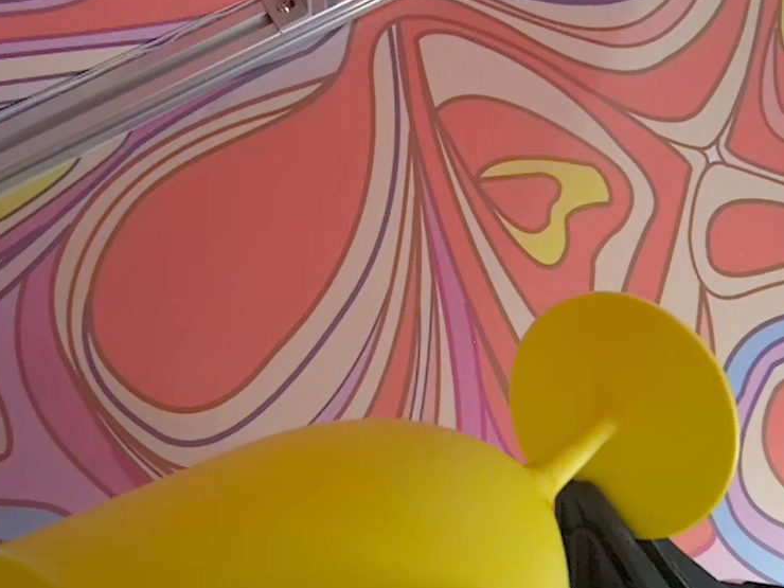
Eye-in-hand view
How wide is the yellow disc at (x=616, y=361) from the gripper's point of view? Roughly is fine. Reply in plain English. That'd be about 7 cm.
